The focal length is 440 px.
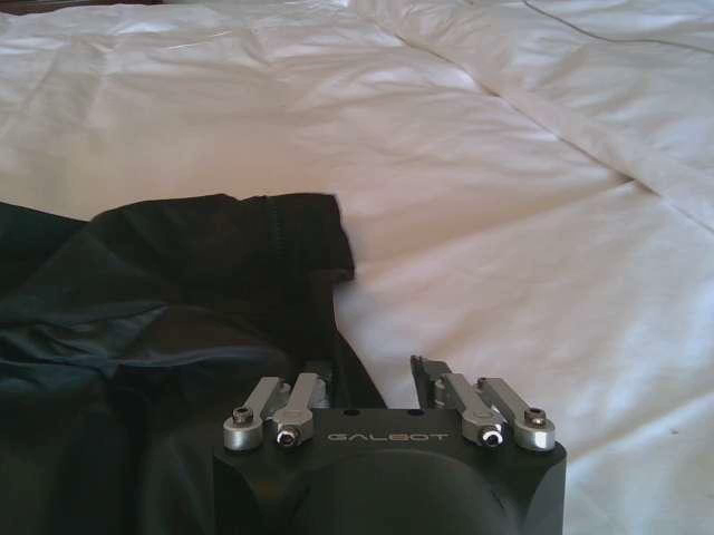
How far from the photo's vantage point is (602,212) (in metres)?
0.364

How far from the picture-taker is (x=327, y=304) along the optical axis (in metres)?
0.274

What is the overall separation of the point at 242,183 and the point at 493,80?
393 millimetres

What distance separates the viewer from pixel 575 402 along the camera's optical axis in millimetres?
237

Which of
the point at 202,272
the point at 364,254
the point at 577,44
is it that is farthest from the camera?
the point at 577,44

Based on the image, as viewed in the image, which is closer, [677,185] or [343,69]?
[677,185]

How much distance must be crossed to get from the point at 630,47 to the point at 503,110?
18.0 cm

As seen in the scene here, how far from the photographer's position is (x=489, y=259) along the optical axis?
32.1cm

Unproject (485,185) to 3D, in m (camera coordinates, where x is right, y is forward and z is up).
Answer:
(0.124, 0.405, 0.079)

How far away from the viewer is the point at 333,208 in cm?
34.2

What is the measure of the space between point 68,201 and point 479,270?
1.246 feet

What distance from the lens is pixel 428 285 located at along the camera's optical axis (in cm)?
30.6

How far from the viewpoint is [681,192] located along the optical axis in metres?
0.362

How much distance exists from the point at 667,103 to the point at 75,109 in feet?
2.328

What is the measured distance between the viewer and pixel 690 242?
328 mm

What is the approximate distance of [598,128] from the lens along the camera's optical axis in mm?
445

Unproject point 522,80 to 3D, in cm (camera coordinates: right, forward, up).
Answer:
(22.1, 56.3, 24.7)

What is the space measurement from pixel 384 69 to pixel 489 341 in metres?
0.512

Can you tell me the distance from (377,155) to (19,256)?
0.320 meters

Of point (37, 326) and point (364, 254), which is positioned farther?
point (364, 254)

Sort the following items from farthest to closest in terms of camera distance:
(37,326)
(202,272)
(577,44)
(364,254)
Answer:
1. (577,44)
2. (364,254)
3. (202,272)
4. (37,326)

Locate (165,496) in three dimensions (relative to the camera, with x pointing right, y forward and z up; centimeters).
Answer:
(-8.0, 18.6, -9.7)

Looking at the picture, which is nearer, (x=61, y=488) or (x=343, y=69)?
(x=61, y=488)
